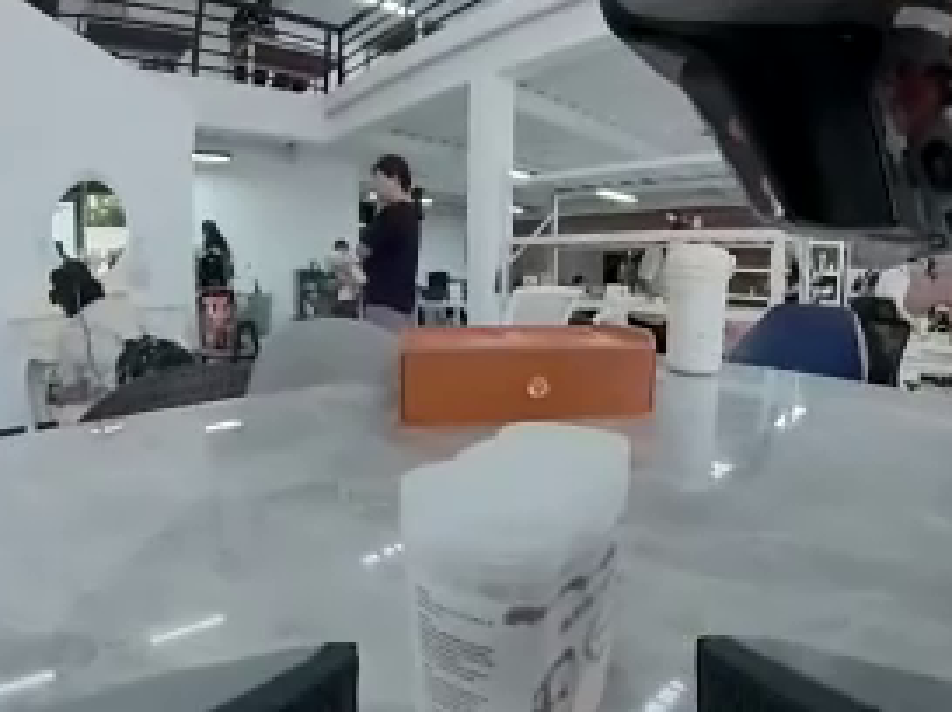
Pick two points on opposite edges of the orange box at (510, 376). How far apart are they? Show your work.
Actual size ≈ 23.6 cm
Edges: (402, 376), (653, 376)
Size in the image = 653 − 402 = 251 px
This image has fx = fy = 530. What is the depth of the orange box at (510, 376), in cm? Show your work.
Distance from the camera = focal length × actual size / size in the image = 530 × 23.6 / 251 = 49.8 cm
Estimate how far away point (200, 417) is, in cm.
47.3
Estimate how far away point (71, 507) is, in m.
0.272
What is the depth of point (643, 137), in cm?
550.2
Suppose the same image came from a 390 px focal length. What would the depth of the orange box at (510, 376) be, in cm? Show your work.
Distance from the camera = focal length × actual size / size in the image = 390 × 23.6 / 251 = 36.7 cm
